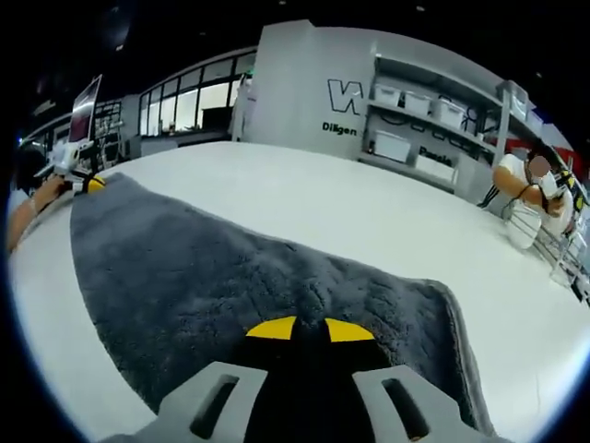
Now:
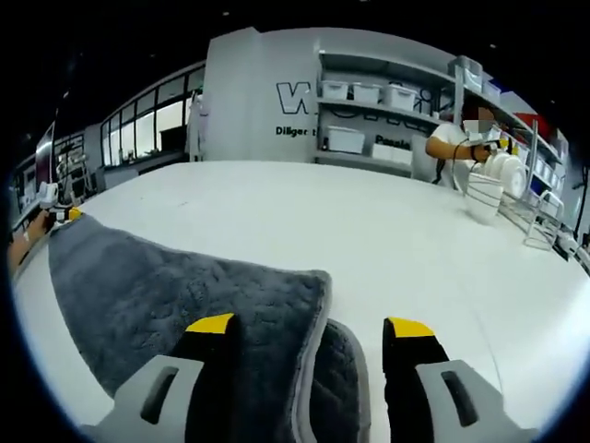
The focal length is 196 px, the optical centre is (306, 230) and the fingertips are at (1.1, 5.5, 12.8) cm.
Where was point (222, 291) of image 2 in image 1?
[350, 295]
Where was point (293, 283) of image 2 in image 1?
[414, 292]
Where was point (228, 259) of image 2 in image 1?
[339, 257]
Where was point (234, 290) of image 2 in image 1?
[362, 295]
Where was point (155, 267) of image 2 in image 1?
[245, 254]
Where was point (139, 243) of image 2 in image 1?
[206, 218]
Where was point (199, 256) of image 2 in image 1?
[301, 247]
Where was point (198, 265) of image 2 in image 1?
[308, 259]
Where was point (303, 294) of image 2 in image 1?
[426, 304]
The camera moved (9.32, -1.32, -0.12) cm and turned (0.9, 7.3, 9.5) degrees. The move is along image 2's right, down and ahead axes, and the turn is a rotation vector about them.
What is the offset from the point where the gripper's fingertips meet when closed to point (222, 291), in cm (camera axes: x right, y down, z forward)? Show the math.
Match in image 1: (350, 295)
Lens distortion: too large to triangulate
Depth ≈ 15.6 cm
Right of the camera ≈ -7.4 cm
Down from the camera ≈ 5.3 cm
Offset = (right, down, depth) - fingertips = (-7.4, 5.3, 15.6) - (1.1, 5.5, 12.8) = (-8.5, -0.2, 2.8) cm
If I closed now, would that point be between the fingertips? no
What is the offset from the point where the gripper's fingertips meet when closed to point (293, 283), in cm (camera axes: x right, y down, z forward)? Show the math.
Match in image 1: (414, 292)
Lens distortion: too large to triangulate
Depth ≈ 17.3 cm
Right of the camera = (x - centre x) × depth / focal length = (293 - 306) × 17.3 / 196 = -1.1 cm
Down from the camera = (y - centre y) × depth / focal length = (283 - 230) × 17.3 / 196 = 4.7 cm
Offset = (right, down, depth) - fingertips = (-1.1, 4.7, 17.3) - (1.1, 5.5, 12.8) = (-2.2, -0.8, 4.5) cm
If I closed now, would that point be between the fingertips? no
